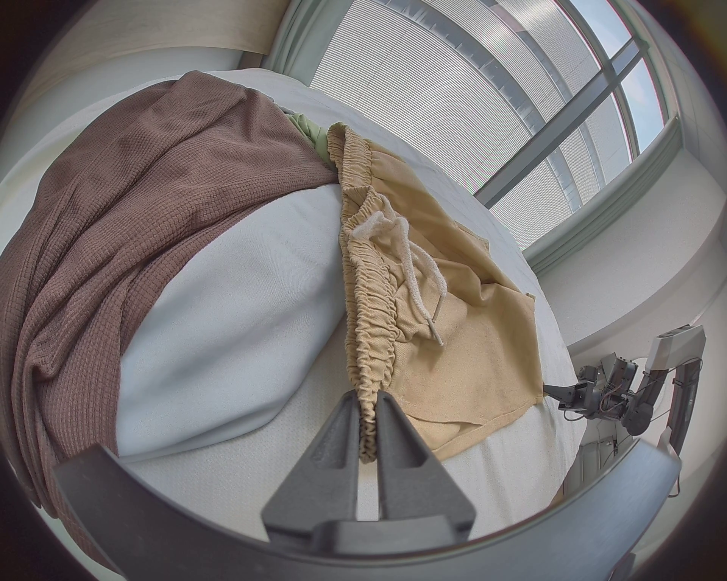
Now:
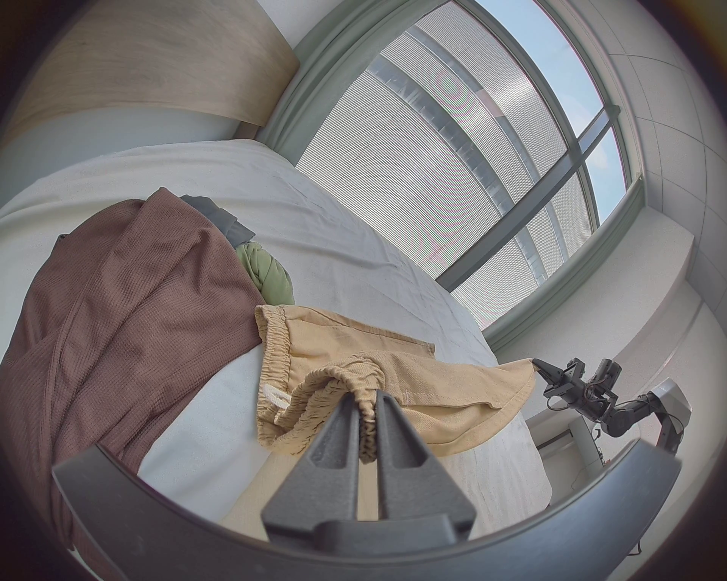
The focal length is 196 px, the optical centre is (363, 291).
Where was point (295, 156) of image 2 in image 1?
[306, 79]
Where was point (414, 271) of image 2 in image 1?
[451, 181]
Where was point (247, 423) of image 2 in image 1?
[324, 254]
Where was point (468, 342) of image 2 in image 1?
[513, 256]
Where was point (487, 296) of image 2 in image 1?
[526, 215]
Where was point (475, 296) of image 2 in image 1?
[514, 214]
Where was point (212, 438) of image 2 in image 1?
[279, 261]
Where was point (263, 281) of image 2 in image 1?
[315, 140]
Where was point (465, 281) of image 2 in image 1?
[503, 198]
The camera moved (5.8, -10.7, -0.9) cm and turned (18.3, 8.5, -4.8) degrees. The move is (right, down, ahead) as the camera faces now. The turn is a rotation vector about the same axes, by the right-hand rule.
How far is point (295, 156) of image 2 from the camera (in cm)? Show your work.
Same point in image 1: (306, 79)
Lens distortion: too large to triangulate
Depth ≈ 89.4 cm
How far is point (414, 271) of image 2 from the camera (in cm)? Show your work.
Same point in image 1: (451, 181)
Lens distortion: too large to triangulate
Depth ≈ 107.3 cm
